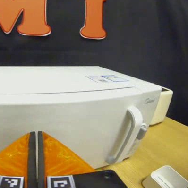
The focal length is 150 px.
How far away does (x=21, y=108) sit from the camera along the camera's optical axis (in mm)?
188

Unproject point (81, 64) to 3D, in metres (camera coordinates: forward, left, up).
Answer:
(0.794, 0.062, 0.174)

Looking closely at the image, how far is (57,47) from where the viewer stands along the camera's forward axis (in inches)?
27.12

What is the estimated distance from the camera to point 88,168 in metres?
0.10

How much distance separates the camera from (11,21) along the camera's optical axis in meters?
0.52

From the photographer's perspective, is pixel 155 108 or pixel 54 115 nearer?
pixel 54 115

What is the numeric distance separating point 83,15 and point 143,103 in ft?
2.04

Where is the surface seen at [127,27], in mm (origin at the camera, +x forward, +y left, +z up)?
(860, -245, 441)

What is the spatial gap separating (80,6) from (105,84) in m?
0.59

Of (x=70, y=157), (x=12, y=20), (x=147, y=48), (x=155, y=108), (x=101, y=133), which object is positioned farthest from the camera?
(x=147, y=48)

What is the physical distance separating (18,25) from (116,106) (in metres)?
0.59

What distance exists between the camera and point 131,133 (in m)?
0.29

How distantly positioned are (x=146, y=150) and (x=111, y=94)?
322mm

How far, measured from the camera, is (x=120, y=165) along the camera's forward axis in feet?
1.27

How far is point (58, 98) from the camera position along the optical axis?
8.62 inches

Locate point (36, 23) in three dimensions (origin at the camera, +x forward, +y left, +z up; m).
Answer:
(0.588, 0.246, 0.368)

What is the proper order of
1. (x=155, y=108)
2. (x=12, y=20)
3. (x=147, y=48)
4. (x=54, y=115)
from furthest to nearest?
(x=147, y=48) > (x=12, y=20) > (x=155, y=108) > (x=54, y=115)

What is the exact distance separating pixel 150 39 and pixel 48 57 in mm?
761

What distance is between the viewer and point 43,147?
0.12 m

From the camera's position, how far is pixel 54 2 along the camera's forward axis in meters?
0.59

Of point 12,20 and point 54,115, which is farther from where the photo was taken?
point 12,20

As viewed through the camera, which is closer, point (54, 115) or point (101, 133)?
point (54, 115)

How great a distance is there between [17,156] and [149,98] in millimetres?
292
